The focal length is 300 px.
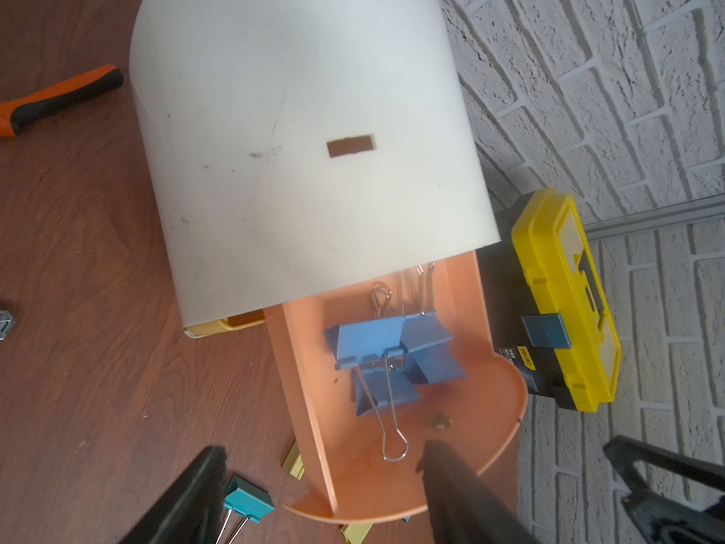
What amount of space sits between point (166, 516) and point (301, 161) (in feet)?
0.408

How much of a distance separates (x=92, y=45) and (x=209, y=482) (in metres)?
0.391

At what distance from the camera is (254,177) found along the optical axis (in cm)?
13.8

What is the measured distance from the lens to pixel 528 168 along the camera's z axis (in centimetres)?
67.2

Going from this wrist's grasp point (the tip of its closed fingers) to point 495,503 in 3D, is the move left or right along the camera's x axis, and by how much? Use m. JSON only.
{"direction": "right", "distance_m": 0.039}

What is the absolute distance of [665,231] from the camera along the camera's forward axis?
721 mm

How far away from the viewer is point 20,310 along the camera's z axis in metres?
0.211

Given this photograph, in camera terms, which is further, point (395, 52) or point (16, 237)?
point (16, 237)

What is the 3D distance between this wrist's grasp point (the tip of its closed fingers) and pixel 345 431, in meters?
0.108

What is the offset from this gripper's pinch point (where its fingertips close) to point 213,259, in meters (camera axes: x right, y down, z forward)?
(-0.065, -0.059, 0.054)

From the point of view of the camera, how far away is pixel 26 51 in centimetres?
23.5

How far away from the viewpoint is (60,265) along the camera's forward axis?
23.2 centimetres

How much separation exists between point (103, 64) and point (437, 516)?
1.371ft

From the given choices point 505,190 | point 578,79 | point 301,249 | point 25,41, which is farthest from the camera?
point 505,190

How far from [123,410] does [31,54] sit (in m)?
0.304

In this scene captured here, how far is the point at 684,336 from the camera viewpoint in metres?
0.647

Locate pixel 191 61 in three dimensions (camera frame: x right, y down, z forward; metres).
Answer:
(-0.086, -0.098, 0.145)

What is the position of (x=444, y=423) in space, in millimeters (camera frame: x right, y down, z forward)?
(55, 98, 218)

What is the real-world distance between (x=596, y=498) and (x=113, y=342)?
2.815 feet

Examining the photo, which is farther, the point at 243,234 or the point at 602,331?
the point at 602,331

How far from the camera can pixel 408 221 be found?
0.491ft

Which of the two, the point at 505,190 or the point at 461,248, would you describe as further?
the point at 505,190

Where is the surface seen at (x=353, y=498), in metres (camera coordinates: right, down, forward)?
(-0.006, 0.115, 0.163)

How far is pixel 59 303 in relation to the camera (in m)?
0.228

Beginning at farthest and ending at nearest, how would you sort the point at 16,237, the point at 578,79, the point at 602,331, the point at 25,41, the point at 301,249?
the point at 602,331, the point at 578,79, the point at 25,41, the point at 16,237, the point at 301,249

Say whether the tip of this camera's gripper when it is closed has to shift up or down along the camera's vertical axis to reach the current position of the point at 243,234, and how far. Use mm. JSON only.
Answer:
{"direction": "up", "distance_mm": 69}

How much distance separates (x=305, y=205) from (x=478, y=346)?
0.215 metres
